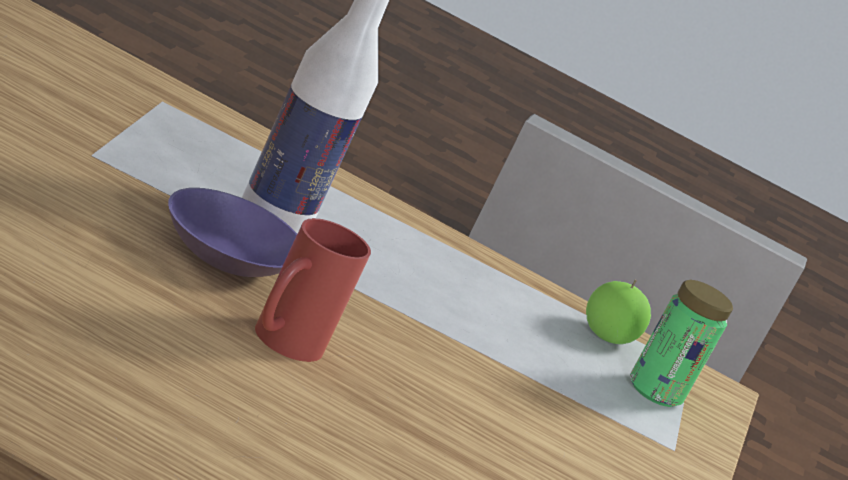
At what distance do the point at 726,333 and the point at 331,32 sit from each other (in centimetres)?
291.8

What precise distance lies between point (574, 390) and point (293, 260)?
1.202 ft

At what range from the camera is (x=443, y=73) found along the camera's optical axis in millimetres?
5974

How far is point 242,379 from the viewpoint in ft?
5.507

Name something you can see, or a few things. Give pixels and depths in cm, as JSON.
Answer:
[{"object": "mug", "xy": [312, 290], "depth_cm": 172.4}]

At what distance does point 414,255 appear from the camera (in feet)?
6.813

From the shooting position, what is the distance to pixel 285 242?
1.908 m

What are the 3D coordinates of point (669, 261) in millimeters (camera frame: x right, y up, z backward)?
(581, -51, -4651)

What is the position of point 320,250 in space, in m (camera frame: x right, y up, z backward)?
(-0.090, -0.009, -1.711)

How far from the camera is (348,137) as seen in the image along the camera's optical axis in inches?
75.49

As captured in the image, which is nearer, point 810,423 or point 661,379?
point 661,379

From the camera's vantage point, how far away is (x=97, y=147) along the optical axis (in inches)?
77.74

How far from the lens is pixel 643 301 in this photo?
2.073m

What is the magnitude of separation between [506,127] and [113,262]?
13.304 ft

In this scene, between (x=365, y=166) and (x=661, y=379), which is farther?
(x=365, y=166)

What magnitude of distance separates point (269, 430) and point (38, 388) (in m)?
0.201

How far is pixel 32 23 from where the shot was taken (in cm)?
219.6

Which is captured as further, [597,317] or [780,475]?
[780,475]
